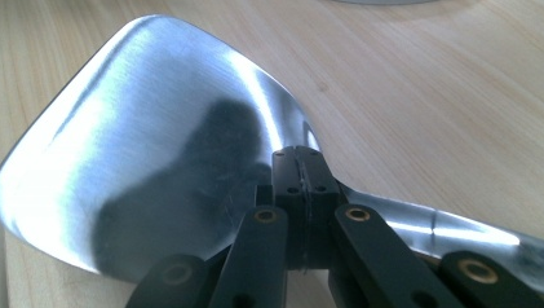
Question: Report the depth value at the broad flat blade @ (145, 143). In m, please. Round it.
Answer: Close to 0.11 meters.

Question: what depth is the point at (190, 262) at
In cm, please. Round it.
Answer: It's about 6 centimeters away.

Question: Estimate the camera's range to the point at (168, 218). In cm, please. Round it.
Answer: Roughly 10 centimeters from the viewpoint.

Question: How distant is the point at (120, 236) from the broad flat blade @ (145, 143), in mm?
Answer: Somewhere around 35 millimeters.

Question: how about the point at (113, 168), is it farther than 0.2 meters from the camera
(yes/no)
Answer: No.

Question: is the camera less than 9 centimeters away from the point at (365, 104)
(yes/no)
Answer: No.

